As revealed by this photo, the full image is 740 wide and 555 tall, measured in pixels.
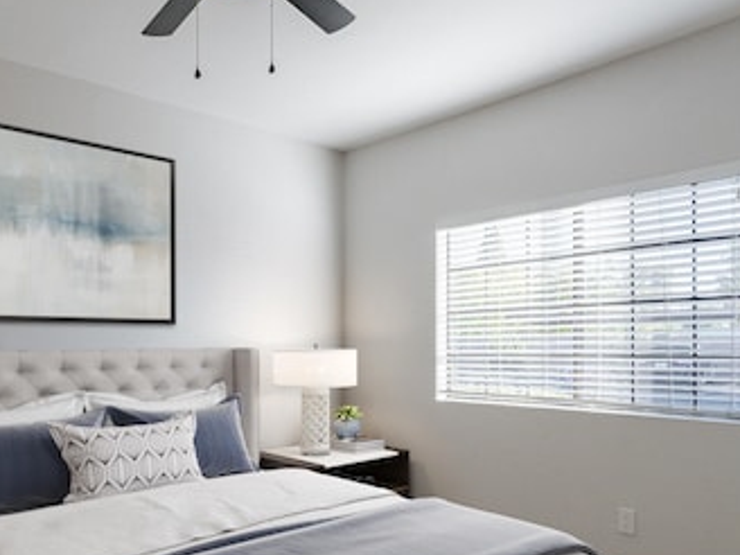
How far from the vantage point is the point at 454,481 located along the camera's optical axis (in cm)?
400

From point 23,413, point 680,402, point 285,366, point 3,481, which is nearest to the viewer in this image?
point 3,481

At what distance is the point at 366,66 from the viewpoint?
344 centimetres

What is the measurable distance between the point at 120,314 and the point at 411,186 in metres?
2.06

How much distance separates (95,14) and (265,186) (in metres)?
1.66

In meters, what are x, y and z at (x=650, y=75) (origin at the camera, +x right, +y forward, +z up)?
(1.33, 3.43, 0.95)

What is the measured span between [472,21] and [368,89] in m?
0.83

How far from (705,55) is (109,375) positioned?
325cm

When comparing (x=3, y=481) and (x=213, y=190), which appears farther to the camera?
(x=213, y=190)

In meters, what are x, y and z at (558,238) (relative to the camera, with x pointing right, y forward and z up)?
(1.02, 3.79, 0.20)

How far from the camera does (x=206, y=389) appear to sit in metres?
3.68

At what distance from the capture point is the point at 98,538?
75.5 inches

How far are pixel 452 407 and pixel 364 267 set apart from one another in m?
1.19

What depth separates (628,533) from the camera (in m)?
3.31

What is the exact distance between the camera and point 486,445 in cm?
389

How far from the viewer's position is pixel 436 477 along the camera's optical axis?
410 cm

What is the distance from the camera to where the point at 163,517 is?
7.03 feet

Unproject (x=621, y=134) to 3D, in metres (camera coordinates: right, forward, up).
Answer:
(1.23, 3.51, 0.69)

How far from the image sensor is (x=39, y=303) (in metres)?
3.15

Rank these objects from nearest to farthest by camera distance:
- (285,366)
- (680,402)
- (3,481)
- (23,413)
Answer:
(3,481)
(23,413)
(680,402)
(285,366)

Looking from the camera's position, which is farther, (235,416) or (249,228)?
(249,228)

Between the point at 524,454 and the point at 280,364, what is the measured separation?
1.52 metres

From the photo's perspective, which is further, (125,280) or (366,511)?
(125,280)
